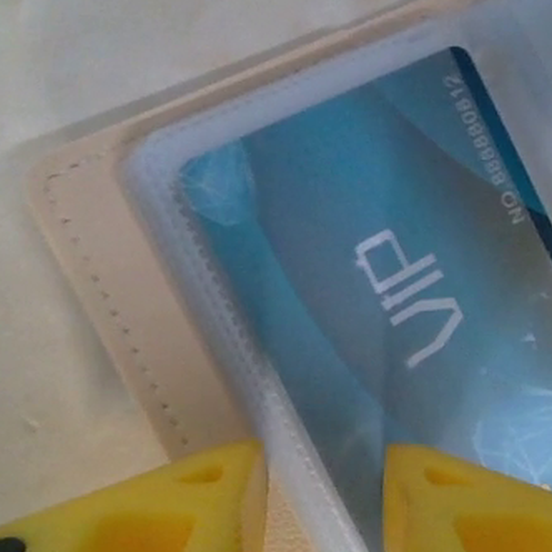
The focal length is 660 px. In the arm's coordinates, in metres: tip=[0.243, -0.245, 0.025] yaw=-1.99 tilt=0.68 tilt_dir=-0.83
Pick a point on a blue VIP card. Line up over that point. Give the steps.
Blue VIP card: at (381, 238)
Going straight down, the gripper lands at: (313, 468)
Gap right in the picture ≈ 0.011 m
Gap up in the picture ≈ 0.035 m
Picture right, in the arm's axes = (cos(yaw), sin(yaw)) = (cos(-1.99), sin(-1.99)) = (-0.407, -0.913)
Picture up, in the arm's axes = (-sin(yaw), cos(yaw)) = (0.913, -0.407)
Move = gap right × picture right + gap up × picture up = 0.011 × (-0.407, -0.913) + 0.035 × (0.913, -0.407) = (0.027, -0.024) m
New position = tip + move = (0.243, -0.245) + (0.027, -0.024) = (0.270, -0.269) m
Length of the move = √(0.027² + (-0.024)²) = 0.036 m
Lined up already (within 0.02 m)? 0.036 ≥ 0.02, so no
